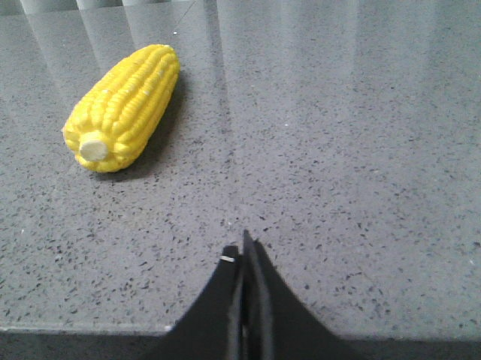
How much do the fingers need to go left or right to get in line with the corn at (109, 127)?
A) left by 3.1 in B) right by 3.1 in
A) left by 3.1 in
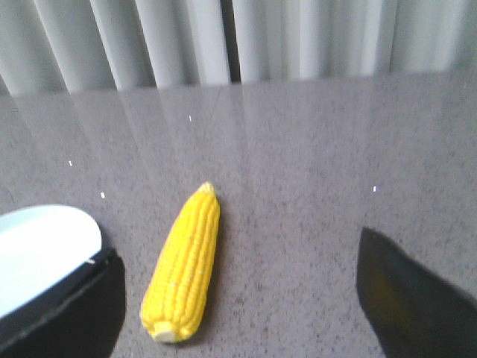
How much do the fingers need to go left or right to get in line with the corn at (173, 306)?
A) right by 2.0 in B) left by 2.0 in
B) left by 2.0 in
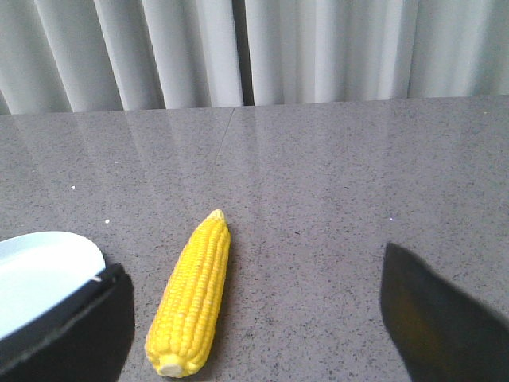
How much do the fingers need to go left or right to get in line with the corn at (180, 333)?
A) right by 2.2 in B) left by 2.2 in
B) left by 2.2 in
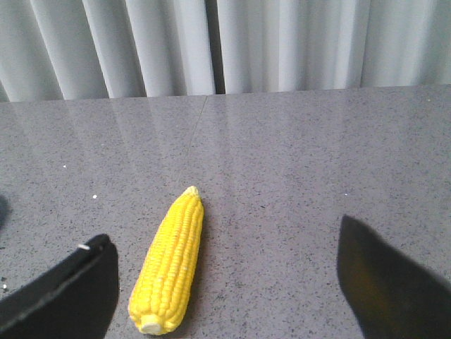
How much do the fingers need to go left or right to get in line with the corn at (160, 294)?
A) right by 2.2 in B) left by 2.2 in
B) left by 2.2 in
